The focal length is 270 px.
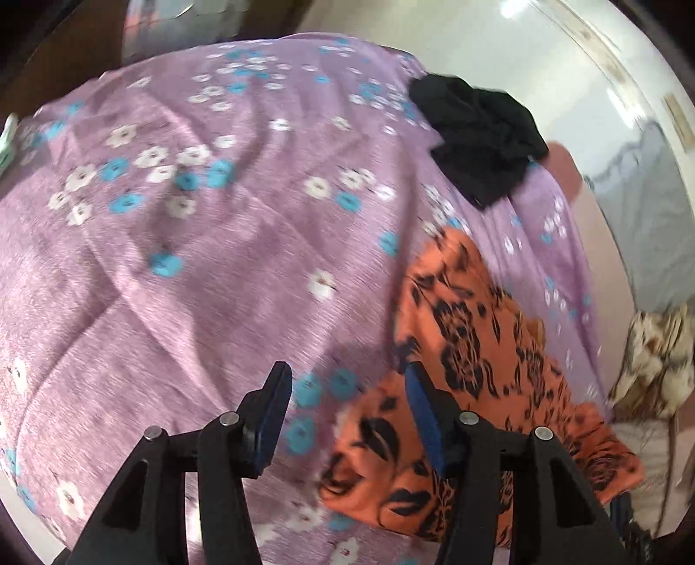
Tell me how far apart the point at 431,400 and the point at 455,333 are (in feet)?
0.377

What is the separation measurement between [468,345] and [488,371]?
0.138ft

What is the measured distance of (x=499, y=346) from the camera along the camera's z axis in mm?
231

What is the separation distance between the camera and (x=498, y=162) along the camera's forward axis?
14.18 inches

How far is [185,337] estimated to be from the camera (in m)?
0.120

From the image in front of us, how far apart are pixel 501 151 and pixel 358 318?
0.413m

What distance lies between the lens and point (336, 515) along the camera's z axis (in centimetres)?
12.0

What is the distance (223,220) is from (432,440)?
0.166 meters

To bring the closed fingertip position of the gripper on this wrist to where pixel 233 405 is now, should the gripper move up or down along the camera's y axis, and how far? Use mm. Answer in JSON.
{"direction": "down", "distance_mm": 20}

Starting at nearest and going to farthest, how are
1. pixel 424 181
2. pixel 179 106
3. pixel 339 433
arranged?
pixel 339 433 → pixel 179 106 → pixel 424 181

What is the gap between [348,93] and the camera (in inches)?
11.74

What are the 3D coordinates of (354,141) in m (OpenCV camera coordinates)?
(0.009, -0.173, 0.259)

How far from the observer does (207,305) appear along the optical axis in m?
0.132

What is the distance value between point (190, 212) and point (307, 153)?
4.95 inches

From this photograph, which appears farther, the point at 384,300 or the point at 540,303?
the point at 540,303

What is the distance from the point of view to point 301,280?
0.169 metres

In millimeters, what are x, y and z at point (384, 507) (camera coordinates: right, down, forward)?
(20, 108, 106)

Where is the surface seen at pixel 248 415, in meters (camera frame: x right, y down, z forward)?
(-0.032, 0.038, 0.077)

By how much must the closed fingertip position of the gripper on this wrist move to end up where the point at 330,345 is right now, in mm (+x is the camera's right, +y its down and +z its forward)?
(-9, -6, 29)

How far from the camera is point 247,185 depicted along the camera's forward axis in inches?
6.87

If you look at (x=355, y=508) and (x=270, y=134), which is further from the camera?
(x=270, y=134)

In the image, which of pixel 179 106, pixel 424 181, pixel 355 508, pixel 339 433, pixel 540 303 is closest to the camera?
pixel 355 508

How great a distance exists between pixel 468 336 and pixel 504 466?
0.148 m

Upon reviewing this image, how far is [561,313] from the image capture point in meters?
0.406

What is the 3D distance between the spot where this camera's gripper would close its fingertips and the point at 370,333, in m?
0.049

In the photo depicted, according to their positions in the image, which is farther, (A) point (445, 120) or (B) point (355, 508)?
(A) point (445, 120)

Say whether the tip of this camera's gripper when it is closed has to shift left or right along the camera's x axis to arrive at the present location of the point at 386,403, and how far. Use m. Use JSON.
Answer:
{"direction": "right", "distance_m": 0.022}
